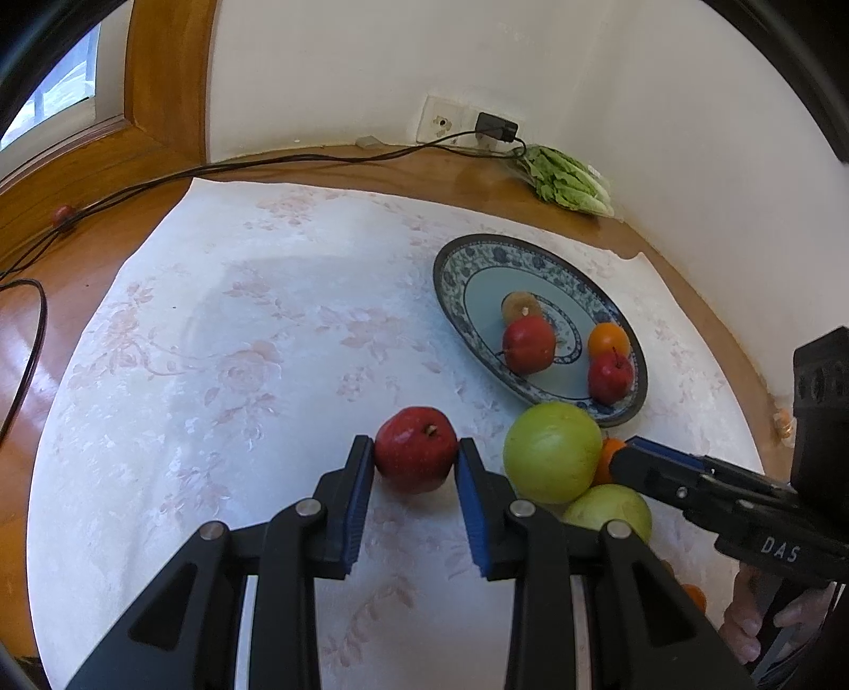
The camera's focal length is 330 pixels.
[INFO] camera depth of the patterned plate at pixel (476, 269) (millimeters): 233
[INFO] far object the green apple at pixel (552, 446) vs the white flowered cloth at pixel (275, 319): white flowered cloth
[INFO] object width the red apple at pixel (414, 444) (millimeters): 30
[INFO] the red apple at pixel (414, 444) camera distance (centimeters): 10.8
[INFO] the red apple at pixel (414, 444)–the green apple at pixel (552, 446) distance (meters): 0.056
